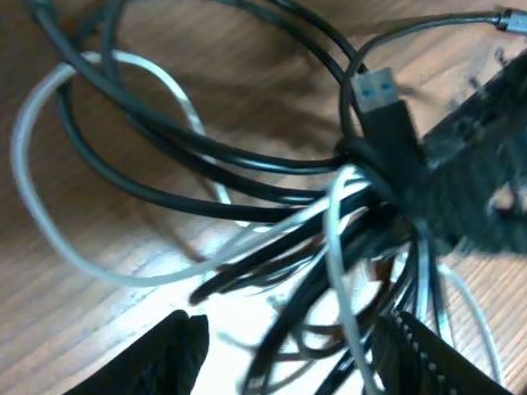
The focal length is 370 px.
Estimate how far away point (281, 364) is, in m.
0.184
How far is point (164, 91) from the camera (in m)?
0.155
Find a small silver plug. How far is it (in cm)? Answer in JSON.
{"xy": [517, 23], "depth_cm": 21.4}
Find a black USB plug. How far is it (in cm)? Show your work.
Position in the image: (379, 92)
Edge pixels: (366, 136), (411, 120)
Size in pixels = √((411 − 366)² + (136 − 120)²) = 48 px
Physical size ≈ 1.4 cm
Distance from the camera = focal length × physical size ÷ size in pixels = 370 × 1.4 ÷ 48 = 10.8 cm
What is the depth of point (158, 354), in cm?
7.4
